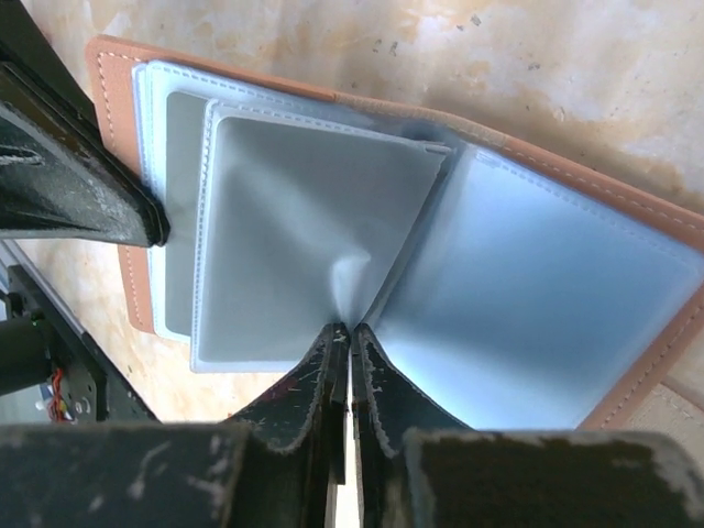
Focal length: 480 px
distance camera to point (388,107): 0.123 m
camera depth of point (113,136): 0.124 m
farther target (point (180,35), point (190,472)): point (180,35)
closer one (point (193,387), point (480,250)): point (480,250)
